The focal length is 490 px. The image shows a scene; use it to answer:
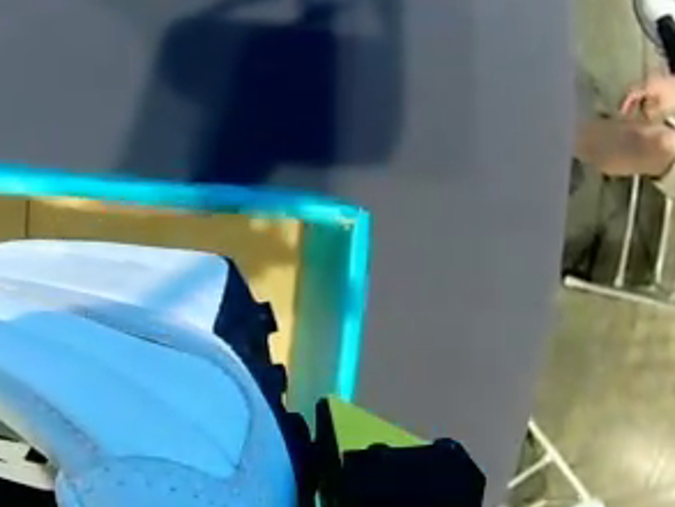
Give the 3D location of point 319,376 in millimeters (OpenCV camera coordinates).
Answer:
(-10, 73, 281)

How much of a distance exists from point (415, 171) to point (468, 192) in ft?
0.165

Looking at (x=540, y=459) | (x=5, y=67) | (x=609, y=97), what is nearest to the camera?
(x=5, y=67)

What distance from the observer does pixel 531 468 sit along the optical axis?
55.41 inches

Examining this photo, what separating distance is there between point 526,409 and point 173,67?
1.438 feet

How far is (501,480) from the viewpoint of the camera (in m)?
0.451

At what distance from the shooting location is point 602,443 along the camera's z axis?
4.956ft

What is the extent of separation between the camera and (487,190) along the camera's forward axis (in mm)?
392

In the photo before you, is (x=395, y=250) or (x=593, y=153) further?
(x=593, y=153)

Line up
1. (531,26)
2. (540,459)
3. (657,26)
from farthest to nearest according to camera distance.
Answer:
(540,459) > (657,26) > (531,26)

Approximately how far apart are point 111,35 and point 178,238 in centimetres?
16.3

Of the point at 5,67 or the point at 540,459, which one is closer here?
the point at 5,67

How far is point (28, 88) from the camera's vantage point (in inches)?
11.82

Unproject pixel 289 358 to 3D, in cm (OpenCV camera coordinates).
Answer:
(-3.6, 8.1, 36.9)

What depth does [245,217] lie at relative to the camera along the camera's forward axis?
34.5cm

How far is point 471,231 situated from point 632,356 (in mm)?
1481

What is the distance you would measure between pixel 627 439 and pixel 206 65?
1.937m

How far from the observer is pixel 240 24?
12.94 inches

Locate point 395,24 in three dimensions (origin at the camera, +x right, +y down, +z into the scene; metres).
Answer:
(0.049, -0.180, 0.354)

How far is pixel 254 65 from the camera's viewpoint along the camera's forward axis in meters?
0.336

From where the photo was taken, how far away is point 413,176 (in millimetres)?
376

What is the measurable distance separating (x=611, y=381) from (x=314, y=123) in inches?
62.10
